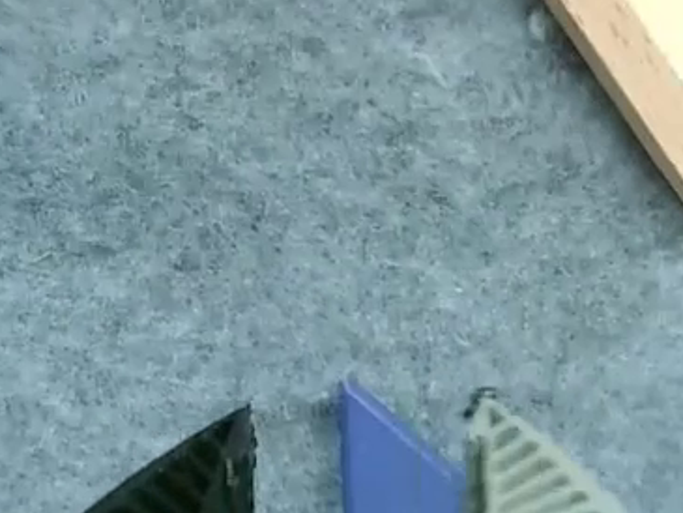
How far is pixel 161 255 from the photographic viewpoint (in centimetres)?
16.4

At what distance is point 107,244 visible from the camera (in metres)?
0.164

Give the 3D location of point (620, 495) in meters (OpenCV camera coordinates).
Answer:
(0.056, 0.048, 0.172)

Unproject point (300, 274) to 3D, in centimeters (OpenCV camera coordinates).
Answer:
(-0.8, 0.3, 16.4)

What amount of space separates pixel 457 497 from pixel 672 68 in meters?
0.086

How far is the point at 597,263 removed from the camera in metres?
0.164

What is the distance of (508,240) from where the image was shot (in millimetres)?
164

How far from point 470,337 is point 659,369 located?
37 mm

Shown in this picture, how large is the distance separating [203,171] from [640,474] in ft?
0.347

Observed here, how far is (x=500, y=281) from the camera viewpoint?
165mm

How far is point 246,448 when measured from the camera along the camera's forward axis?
0.400 ft

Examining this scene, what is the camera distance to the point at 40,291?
0.542ft

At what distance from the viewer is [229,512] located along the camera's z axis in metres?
0.116

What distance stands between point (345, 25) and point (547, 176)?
0.154 ft

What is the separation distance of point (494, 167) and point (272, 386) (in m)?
0.060

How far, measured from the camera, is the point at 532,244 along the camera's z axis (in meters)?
0.164

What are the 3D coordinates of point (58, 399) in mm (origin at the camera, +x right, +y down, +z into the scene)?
(-58, 29, 168)

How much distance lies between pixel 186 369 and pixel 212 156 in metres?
0.043
